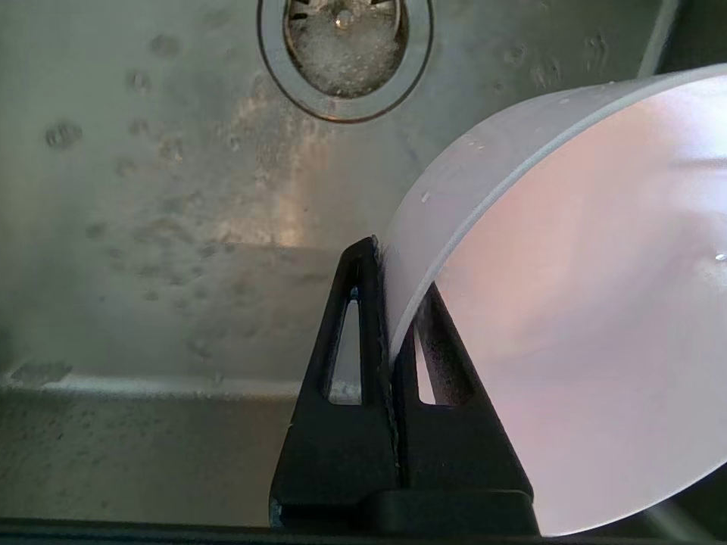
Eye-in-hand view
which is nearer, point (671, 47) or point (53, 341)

Point (53, 341).

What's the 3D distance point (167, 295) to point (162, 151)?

10 cm.

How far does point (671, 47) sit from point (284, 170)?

29 cm.

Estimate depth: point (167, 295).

33 cm.

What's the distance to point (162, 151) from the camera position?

31 cm.

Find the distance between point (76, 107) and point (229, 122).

9 cm.

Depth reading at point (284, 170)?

34 cm.

